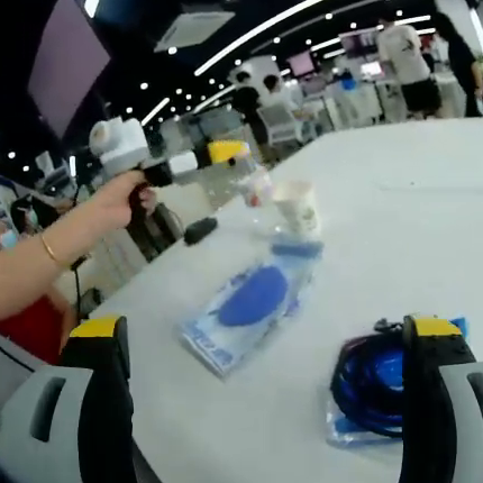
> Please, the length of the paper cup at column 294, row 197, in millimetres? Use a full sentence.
Tip to tip, the paper cup at column 294, row 197 measures about 97 mm.
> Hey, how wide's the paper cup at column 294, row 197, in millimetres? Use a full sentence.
A gripper closing on the paper cup at column 294, row 197 needs an opening of about 56 mm.
